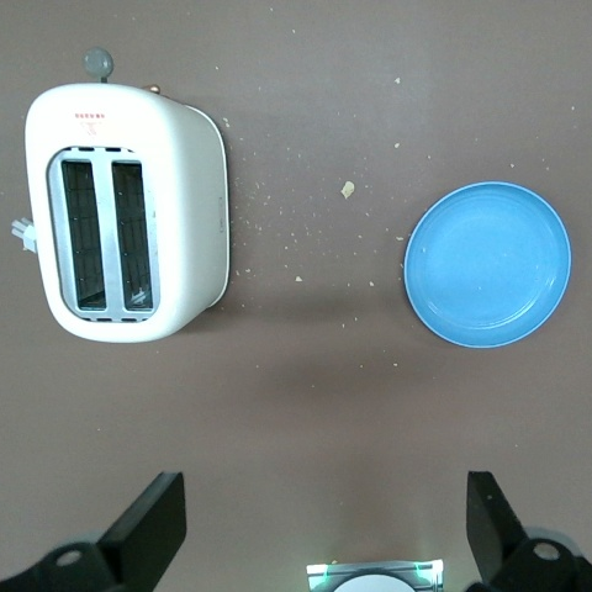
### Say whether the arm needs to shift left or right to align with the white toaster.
Left.

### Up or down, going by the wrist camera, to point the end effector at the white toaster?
Up.

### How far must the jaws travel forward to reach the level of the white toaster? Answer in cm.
Roughly 27.0 centimetres.

